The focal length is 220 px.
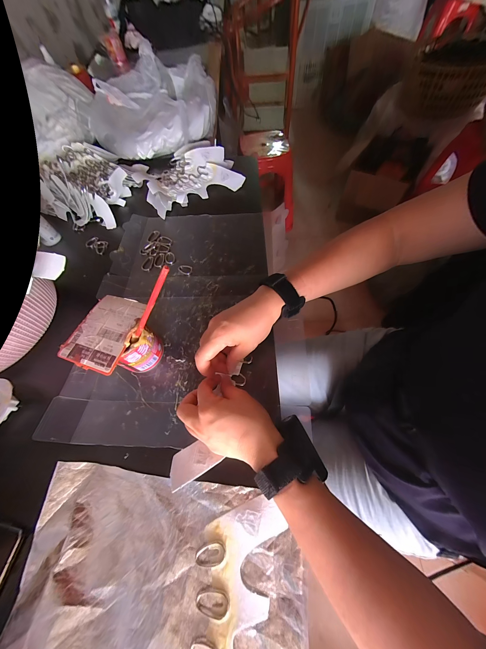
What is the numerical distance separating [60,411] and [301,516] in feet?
1.062

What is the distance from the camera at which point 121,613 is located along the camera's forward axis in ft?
0.718

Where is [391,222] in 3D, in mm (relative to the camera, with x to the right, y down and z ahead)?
(178, -123, 263)

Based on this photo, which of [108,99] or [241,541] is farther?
[108,99]

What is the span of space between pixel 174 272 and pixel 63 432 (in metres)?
0.288

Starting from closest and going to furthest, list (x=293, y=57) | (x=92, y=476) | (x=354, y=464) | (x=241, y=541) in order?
(x=241, y=541), (x=92, y=476), (x=354, y=464), (x=293, y=57)

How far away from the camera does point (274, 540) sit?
0.234 meters

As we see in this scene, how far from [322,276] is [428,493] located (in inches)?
11.85

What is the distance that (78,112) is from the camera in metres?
0.561

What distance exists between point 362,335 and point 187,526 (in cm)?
43.6

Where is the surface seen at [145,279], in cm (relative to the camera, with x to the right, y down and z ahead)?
(-18.3, -8.5, 41.0)

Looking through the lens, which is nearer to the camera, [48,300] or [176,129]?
[48,300]

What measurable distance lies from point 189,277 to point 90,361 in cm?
20.8

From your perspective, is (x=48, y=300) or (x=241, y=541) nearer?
(x=241, y=541)

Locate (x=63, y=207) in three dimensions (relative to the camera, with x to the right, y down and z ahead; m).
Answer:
(-0.402, -0.262, 0.491)

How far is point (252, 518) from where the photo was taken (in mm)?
237

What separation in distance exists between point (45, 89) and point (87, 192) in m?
0.341

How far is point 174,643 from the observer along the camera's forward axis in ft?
0.679

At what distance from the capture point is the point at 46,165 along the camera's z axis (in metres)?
0.498

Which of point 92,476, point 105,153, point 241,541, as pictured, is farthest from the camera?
point 105,153

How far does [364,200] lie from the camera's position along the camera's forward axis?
4.352 feet

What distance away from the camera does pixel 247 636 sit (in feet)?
0.677

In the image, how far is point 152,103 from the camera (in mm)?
575
